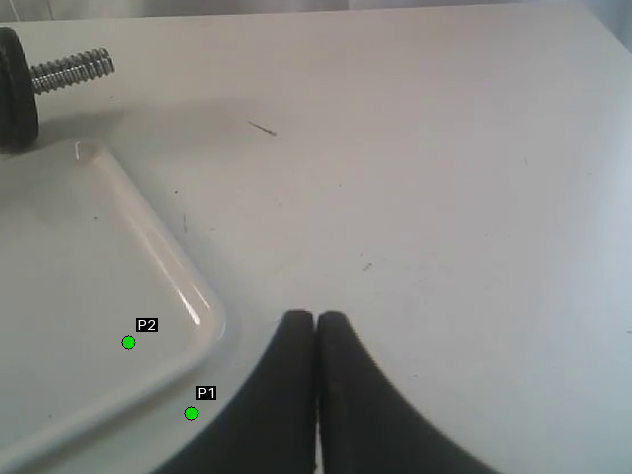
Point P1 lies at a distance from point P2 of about 0.060 meters.
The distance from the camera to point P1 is 0.268 meters.
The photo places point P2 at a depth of 0.302 meters.
